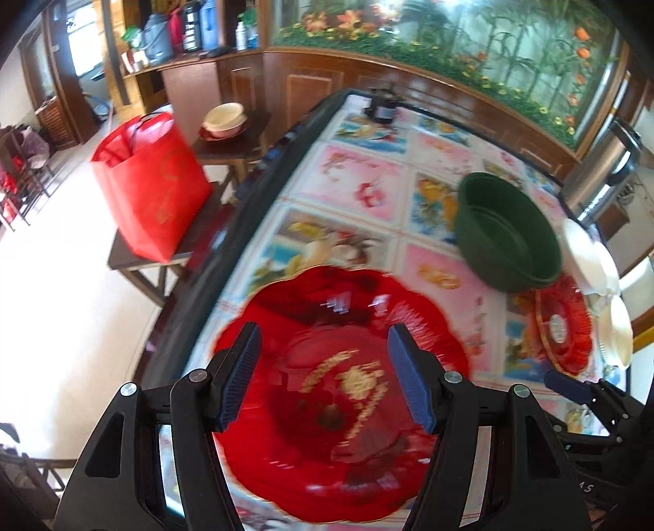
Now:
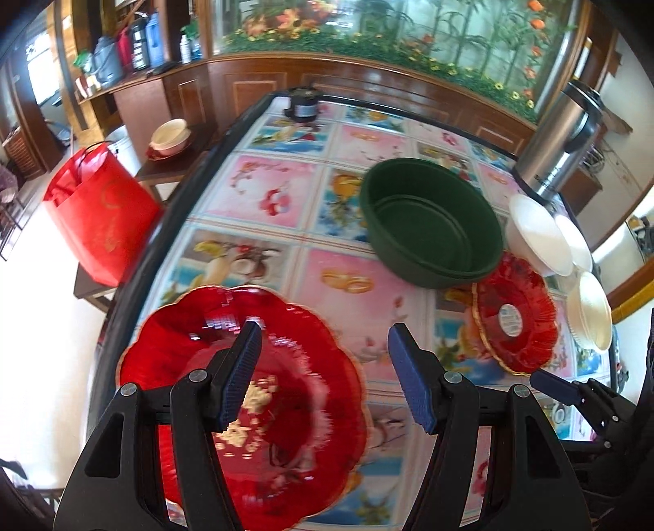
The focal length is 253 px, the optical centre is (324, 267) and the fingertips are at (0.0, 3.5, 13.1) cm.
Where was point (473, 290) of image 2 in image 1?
[536, 297]
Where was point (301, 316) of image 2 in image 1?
[421, 303]
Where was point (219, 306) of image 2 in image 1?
[339, 286]
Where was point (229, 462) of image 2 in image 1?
[322, 449]
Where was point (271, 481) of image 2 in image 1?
[366, 467]
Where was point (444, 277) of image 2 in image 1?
[524, 281]
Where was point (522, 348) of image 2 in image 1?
[565, 354]
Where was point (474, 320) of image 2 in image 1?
[536, 323]
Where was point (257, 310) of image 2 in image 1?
[377, 294]
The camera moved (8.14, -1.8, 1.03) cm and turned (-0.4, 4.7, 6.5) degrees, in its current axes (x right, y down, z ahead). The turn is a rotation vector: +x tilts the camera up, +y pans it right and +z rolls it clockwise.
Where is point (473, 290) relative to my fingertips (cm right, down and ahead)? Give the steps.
Match in image 1: (536, 297)
Lens distortion: too large to triangulate
Depth ≈ 23.1 cm
Right of the camera ≈ 15.6 cm
Down from the camera ≈ 2.4 cm
From the fingertips = (right, down, depth) − fingertips = (15.6, 2.4, 23.1) − (0.0, 3.5, 13.1) = (15.6, -1.1, 10.0) cm
Between the fingers? no
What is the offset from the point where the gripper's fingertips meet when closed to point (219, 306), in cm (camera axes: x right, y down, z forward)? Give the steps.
Match in image 1: (339, 286)
Lens distortion: too large to triangulate
Depth ≈ 19.2 cm
Right of the camera ≈ -8.5 cm
Down from the camera ≈ 3.2 cm
From the fingertips = (right, down, depth) − fingertips = (-8.5, 3.2, 19.2) − (0.0, 3.5, 13.1) = (-8.5, -0.3, 6.1) cm
Between the fingers? no
